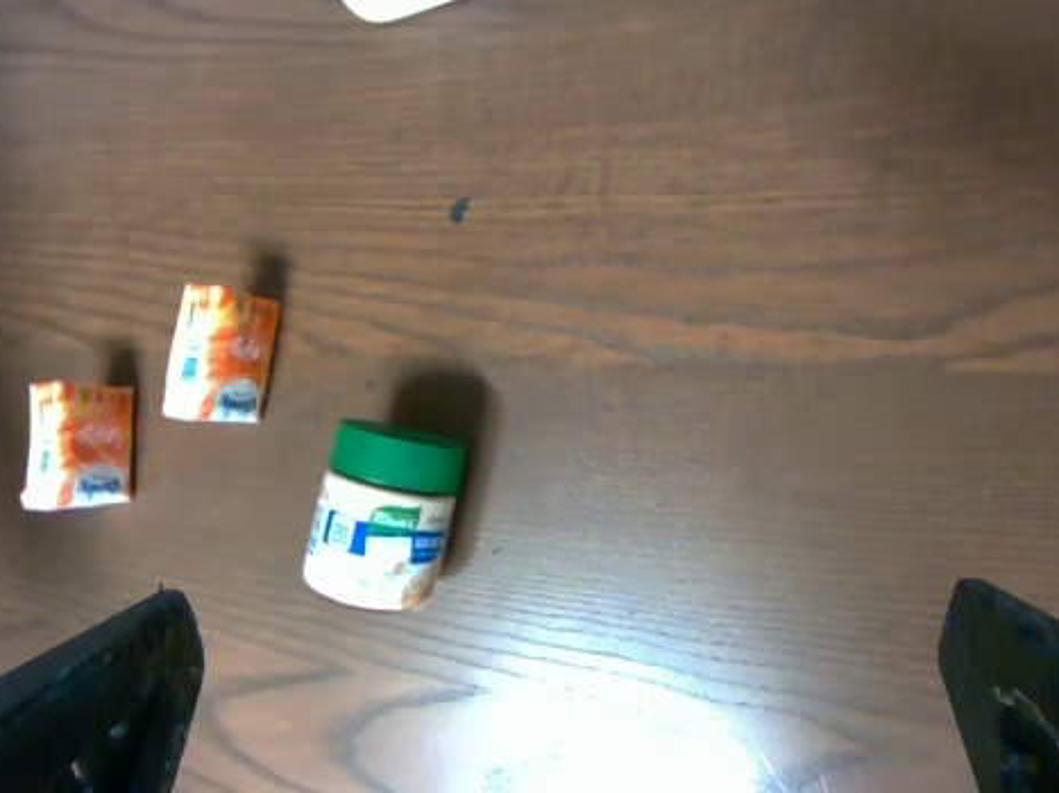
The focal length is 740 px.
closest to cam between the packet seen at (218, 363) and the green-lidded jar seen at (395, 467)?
green-lidded jar

